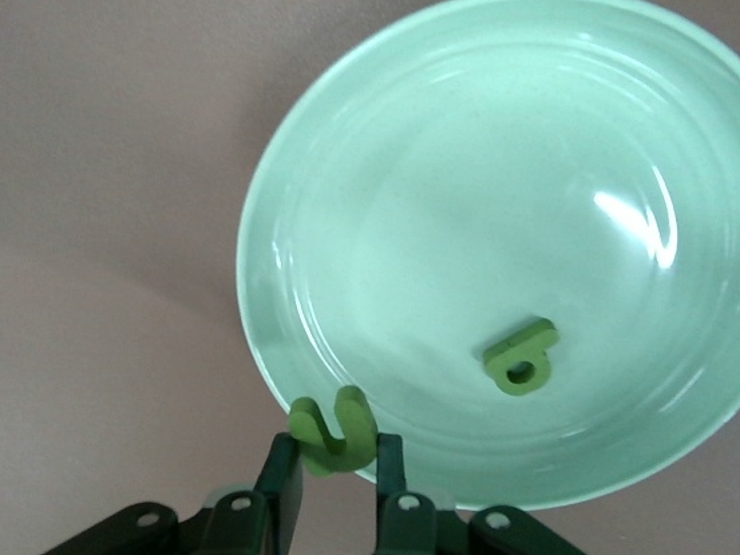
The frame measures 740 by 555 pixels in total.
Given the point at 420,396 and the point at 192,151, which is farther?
the point at 420,396

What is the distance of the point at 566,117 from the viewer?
18.2cm

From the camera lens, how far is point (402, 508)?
0.115 meters

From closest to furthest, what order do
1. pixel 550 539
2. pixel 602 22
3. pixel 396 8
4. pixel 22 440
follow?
pixel 550 539, pixel 602 22, pixel 396 8, pixel 22 440

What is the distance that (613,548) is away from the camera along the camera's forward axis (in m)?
0.261

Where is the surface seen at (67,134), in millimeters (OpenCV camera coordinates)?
(-118, -56, 201)

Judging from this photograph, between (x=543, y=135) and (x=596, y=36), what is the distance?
0.115 ft

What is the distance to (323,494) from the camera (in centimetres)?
25.9

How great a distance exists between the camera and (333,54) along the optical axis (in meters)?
0.184

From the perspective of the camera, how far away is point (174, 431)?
250 millimetres

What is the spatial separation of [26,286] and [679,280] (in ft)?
0.895

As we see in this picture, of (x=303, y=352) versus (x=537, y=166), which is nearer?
(x=537, y=166)

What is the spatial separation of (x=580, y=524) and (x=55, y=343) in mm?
268

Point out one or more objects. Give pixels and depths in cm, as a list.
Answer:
- green plate (499, 162): 19.0 cm
- small hook-shaped green letter (360, 433): 15.0 cm

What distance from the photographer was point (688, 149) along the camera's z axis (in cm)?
17.9

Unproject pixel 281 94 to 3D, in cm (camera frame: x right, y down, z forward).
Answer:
(-3.2, -6.7, 19.0)

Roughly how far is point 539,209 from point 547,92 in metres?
0.042

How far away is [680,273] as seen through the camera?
199 mm
